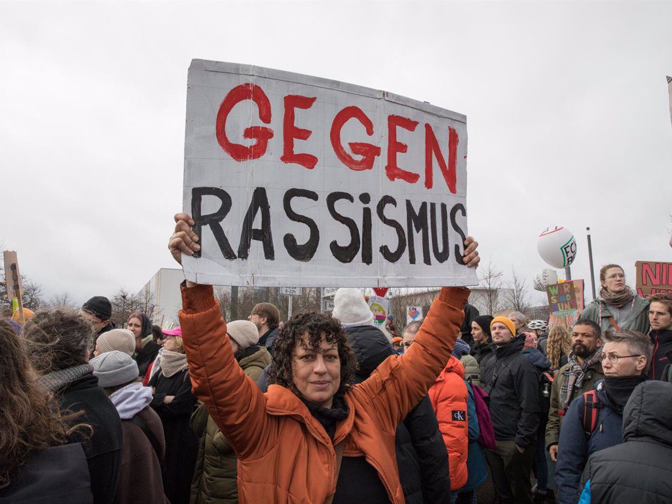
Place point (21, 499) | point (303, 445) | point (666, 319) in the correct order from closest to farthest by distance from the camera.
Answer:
point (21, 499)
point (303, 445)
point (666, 319)

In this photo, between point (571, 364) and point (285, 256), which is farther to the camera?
point (571, 364)

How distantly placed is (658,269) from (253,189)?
809 centimetres

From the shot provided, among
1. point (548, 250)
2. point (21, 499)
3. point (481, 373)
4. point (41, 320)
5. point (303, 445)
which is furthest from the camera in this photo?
point (548, 250)

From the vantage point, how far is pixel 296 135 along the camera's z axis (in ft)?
8.03

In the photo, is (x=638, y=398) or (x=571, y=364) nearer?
(x=638, y=398)

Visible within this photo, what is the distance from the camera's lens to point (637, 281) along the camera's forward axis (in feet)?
25.5

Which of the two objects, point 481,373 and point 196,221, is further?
point 481,373

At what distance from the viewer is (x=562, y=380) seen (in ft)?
15.1

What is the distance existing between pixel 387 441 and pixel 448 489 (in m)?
0.71

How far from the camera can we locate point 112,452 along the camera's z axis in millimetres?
2190

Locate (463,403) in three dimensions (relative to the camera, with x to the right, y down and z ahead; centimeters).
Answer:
(102, 121, 386)

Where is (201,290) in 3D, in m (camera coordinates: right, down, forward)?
(-0.57, 0.16, 2.08)

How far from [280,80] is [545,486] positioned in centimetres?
553

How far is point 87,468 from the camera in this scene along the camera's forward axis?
156 centimetres

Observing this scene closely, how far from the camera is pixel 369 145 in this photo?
259cm

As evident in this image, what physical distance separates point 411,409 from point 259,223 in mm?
1273

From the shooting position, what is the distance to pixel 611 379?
322 centimetres

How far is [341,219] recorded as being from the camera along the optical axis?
2.46 m

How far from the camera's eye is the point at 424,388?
2.50m

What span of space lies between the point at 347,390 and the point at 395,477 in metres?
0.45

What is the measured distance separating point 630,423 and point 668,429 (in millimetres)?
163

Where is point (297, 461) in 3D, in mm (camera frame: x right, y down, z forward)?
(-159, 872, 2035)
